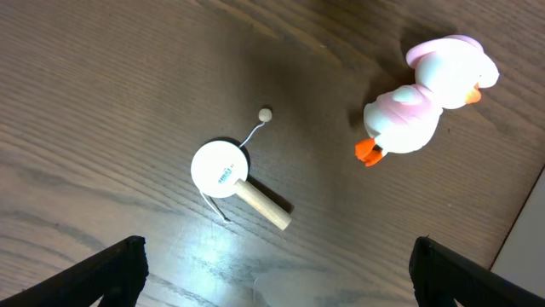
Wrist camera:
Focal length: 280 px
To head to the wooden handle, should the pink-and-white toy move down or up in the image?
down

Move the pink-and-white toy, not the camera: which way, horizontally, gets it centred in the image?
left

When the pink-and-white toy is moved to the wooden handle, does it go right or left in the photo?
left

